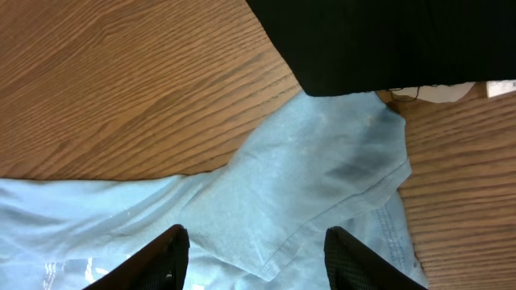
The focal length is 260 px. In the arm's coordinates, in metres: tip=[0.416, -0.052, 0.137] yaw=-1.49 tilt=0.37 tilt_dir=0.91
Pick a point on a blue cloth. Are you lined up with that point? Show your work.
Blue cloth: at (312, 176)
Spot straight below the gripper: (301, 156)
Gap right in the picture ≈ 0.011 m
Gap up in the picture ≈ -0.017 m
Picture right, in the arm's axes = (cos(yaw), sin(yaw)) = (cos(-1.49), sin(-1.49)) = (0.081, -0.997)
Picture up, in the arm's axes = (-sin(yaw), cos(yaw)) = (0.997, 0.081)
Move = gap right · picture right + gap up · picture up = 0.011 · (0.081, -0.997) + (-0.017) · (0.997, 0.081) = (-0.016, -0.012) m
Target = tip + move = (0.416, -0.052) + (-0.016, -0.012) = (0.400, -0.064) m
Distance to move = √((-0.016)² + (-0.012)²) = 0.02000 m
Lined up (within 0.02 m)? 0.02000 ≥ 0.02, so no
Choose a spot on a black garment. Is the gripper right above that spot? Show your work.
Black garment: at (357, 45)
Spot straight below the gripper: (301, 156)
Gap right in the picture ≈ 0.033 m
Gap up in the picture ≈ 0.072 m
Picture right, in the arm's axes = (cos(yaw), sin(yaw)) = (cos(-1.49), sin(-1.49)) = (0.081, -0.997)
Picture up, in the arm's axes = (-sin(yaw), cos(yaw)) = (0.997, 0.081)
Move = gap right · picture right + gap up · picture up = 0.033 · (0.081, -0.997) + 0.072 · (0.997, 0.081) = (0.074, -0.027) m
Target = tip + move = (0.416, -0.052) + (0.074, -0.027) = (0.490, -0.079) m
Distance to move = √(0.074² + (-0.027)²) = 0.079 m
Lined up (within 0.02 m)? 0.079 ≥ 0.02, so no
